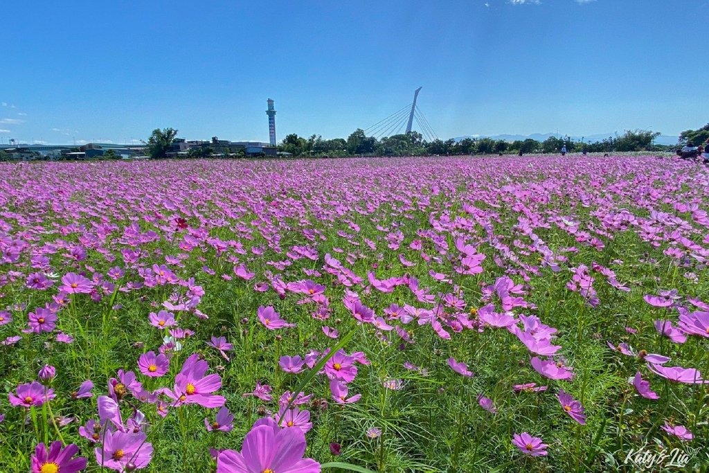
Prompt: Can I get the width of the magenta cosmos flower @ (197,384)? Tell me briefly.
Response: roughly 7.5cm

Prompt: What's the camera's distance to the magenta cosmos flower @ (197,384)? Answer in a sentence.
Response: I'd say 66.5cm.

